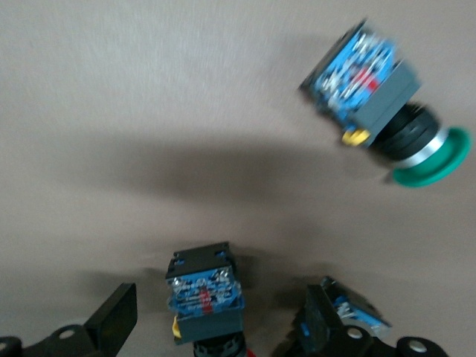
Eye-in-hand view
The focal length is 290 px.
Question: depth from camera for the red button at 204,302
In centimetres, please. No need to be exact.
Answer: 15 cm

